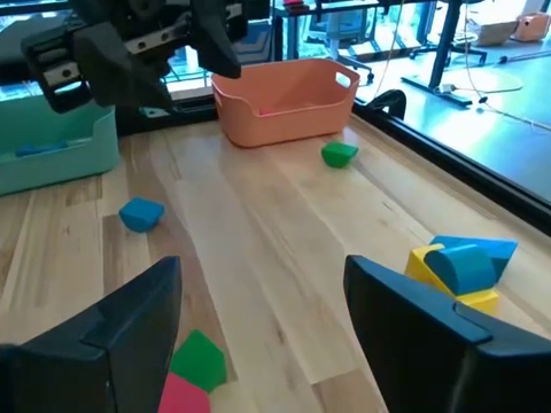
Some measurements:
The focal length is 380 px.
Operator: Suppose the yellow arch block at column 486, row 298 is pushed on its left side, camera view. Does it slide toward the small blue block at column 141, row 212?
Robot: no
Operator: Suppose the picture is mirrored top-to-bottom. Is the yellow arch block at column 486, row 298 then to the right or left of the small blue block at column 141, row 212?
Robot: right
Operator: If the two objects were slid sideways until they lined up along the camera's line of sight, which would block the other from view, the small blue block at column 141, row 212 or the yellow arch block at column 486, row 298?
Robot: the yellow arch block
